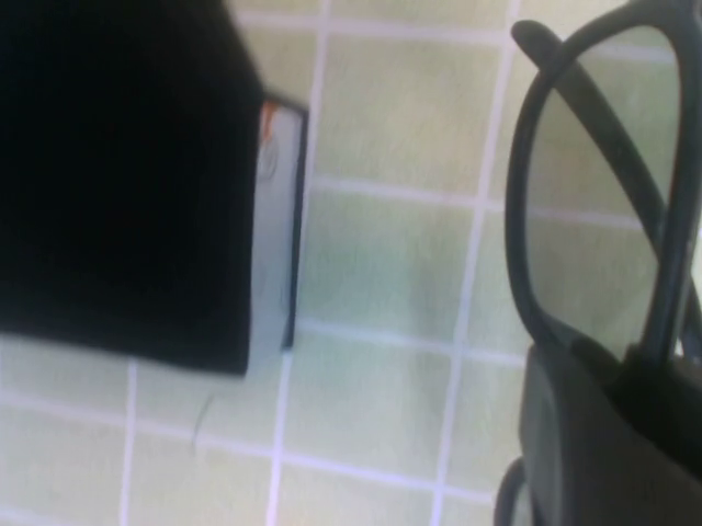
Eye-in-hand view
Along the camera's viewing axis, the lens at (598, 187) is 17 centimeters out.
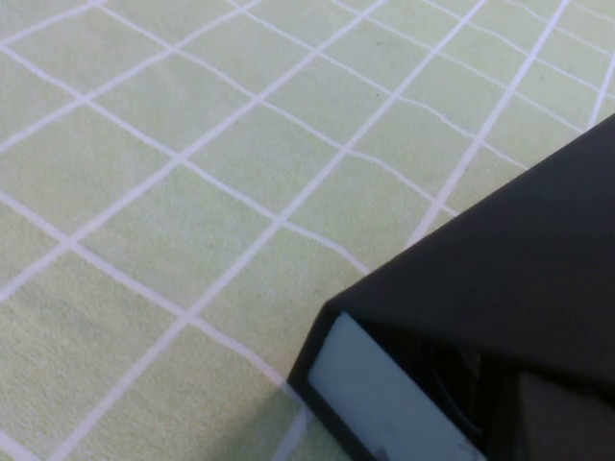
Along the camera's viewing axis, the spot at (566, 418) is 8 centimeters out.
